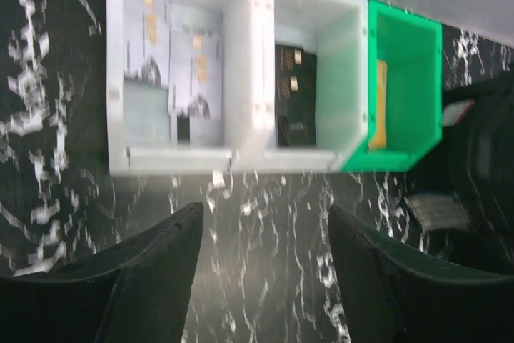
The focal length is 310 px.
Measured only along the gripper's pointing direction, how far away from the fingertips is the toolbox at [392, 158]? Roughly is fine.
=> Around 184 mm
How big is the sideways gap from the hand to the toolbox at [392, 158], and which way? Roughly is fine.
=> Right by 160 mm
